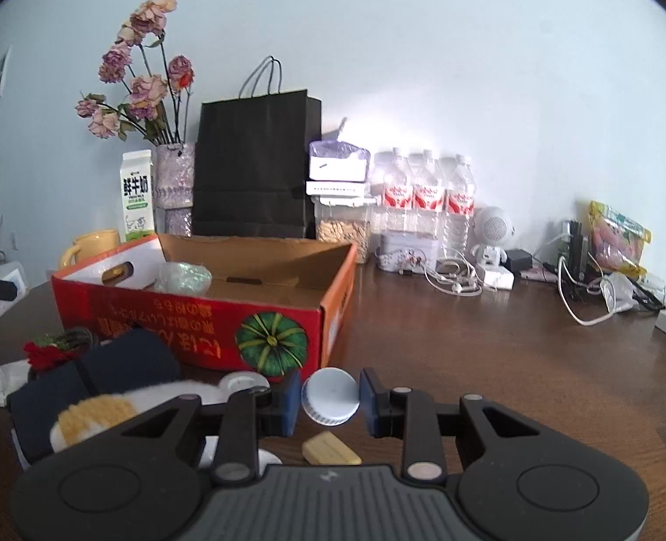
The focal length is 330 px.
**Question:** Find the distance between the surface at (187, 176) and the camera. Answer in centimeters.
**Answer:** 65.1 centimeters

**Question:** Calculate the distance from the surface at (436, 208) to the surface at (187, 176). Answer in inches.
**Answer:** 20.9 inches

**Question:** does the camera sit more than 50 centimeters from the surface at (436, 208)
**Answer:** yes

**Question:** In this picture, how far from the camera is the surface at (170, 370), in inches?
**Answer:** 8.1 inches

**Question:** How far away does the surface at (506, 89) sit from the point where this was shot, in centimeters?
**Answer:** 55.6 centimeters

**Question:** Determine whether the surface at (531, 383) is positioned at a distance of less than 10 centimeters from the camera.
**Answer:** no

